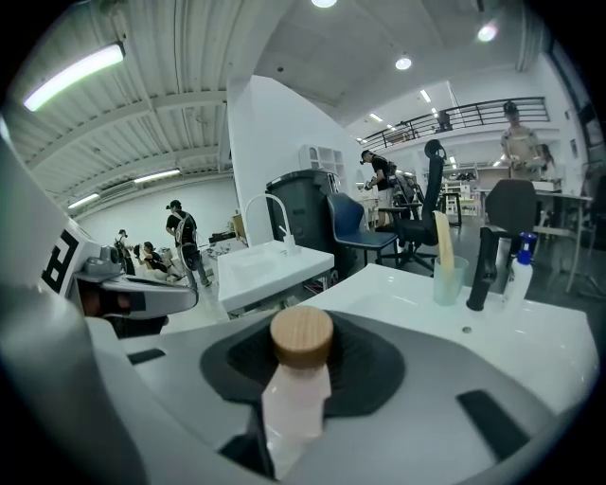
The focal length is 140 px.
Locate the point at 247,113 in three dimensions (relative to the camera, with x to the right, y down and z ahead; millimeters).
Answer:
(-570, -1294, 1130)

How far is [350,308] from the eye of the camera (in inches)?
12.53

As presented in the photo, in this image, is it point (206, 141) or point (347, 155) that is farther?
point (347, 155)

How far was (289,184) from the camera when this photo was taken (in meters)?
1.16

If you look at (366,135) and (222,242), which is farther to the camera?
(366,135)

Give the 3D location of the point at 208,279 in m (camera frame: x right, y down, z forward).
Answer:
(-1.810, 0.773, 2.406)

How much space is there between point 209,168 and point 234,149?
301.2 centimetres

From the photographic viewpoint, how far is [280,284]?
1.567ft

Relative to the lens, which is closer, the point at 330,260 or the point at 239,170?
the point at 330,260

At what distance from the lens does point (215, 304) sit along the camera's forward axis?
1.68 meters

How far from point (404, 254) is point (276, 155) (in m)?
2.29

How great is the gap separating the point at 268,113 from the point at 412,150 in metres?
4.81

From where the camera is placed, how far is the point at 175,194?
9.299ft

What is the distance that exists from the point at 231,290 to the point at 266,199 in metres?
1.11

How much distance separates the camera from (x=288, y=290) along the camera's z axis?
0.50 metres

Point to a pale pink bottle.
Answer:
[295,403]

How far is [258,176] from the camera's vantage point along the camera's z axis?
131.8 cm

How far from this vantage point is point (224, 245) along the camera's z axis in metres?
1.48
